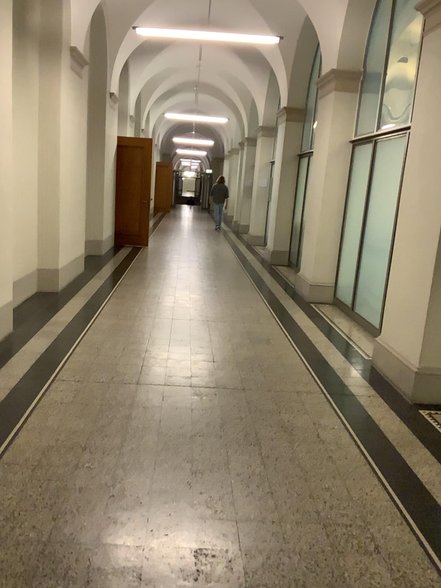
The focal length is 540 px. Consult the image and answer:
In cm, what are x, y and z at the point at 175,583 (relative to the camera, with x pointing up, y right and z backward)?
(-110, -17, -203)

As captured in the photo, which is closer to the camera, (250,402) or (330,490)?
(330,490)

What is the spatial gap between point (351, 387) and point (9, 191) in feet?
10.8

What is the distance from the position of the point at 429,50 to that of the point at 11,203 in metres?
3.70

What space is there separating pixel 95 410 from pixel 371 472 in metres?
1.74

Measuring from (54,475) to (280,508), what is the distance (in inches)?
44.6

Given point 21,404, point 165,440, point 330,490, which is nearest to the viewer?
point 330,490

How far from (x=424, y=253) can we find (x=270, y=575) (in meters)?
2.83

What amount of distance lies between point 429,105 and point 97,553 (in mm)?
3843

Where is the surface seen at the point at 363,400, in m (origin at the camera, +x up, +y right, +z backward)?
(-0.79, 1.07, -4.02)

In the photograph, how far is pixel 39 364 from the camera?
415cm

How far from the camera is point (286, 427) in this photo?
3449mm

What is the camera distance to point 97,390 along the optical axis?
3.79 meters

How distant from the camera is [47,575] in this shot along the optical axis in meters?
2.02

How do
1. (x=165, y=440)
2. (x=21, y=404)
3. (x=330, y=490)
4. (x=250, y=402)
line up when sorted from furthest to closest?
(x=250, y=402), (x=21, y=404), (x=165, y=440), (x=330, y=490)

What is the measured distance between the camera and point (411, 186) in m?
4.36

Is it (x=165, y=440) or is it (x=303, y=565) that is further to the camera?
(x=165, y=440)

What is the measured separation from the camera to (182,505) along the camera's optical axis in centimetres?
253

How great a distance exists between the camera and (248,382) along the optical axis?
417 centimetres

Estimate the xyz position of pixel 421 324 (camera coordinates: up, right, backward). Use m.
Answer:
(-0.22, 1.45, -3.89)

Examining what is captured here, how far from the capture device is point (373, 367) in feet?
15.7

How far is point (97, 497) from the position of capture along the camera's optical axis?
252cm
